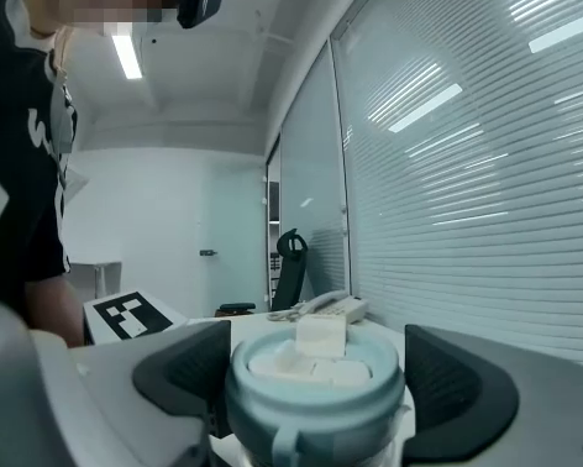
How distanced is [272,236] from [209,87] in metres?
2.60

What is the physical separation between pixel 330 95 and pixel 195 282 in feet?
8.42

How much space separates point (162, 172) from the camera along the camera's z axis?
94.94 inches

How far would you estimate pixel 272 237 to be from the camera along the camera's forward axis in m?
2.74

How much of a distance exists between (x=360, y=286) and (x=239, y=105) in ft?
11.04

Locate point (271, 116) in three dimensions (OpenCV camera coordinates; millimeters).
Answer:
(-334, -1718, 2502)

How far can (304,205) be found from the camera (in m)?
1.26

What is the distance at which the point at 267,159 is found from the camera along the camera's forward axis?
270.5 centimetres

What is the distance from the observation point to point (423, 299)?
0.42 meters

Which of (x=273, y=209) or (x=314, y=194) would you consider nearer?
(x=314, y=194)

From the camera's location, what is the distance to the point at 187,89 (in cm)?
238.8

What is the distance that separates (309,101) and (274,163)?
1.54 meters

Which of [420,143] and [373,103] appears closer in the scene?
[420,143]

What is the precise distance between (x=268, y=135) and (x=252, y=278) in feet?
6.93

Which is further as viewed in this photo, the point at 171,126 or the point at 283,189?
the point at 171,126

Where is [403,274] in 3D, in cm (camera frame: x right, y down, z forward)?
(33.7, 12.8, 49.6)

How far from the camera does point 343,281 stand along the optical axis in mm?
800

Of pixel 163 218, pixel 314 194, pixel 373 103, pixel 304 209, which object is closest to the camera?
pixel 373 103

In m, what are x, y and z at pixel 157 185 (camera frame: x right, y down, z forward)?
(-1.926, -0.669, 2.374)

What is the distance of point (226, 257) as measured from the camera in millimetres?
2543

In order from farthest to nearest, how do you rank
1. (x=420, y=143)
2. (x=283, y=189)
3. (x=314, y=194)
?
(x=283, y=189) > (x=314, y=194) > (x=420, y=143)

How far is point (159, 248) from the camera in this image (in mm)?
2309

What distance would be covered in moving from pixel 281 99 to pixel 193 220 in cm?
193.5
